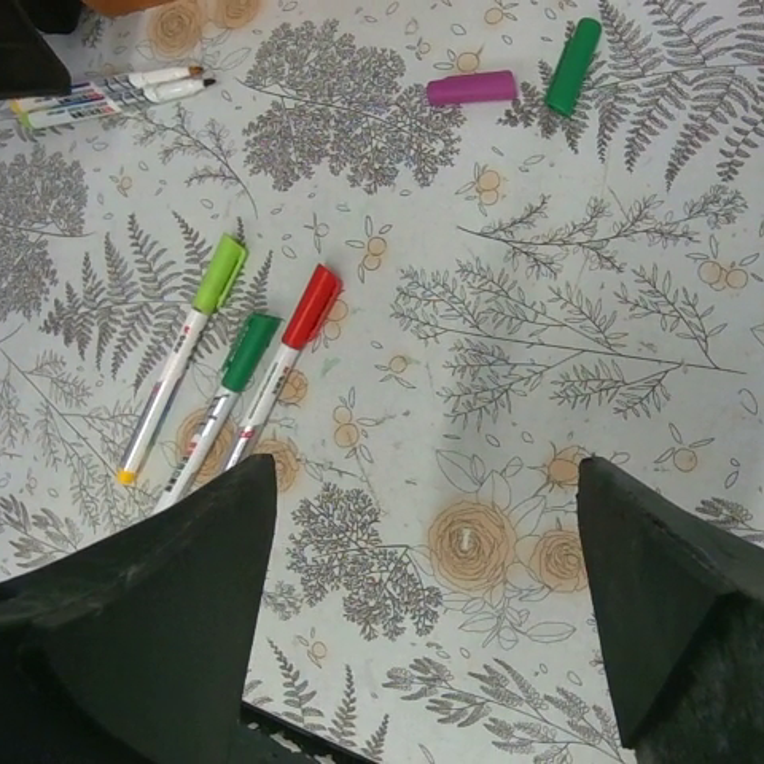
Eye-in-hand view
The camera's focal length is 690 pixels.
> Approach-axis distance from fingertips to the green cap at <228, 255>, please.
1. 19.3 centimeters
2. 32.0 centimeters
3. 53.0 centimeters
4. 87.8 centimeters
1
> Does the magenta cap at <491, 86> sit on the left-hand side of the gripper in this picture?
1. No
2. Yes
1
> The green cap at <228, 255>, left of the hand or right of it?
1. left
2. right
1
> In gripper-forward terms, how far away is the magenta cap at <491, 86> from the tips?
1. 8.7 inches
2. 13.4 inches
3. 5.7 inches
1
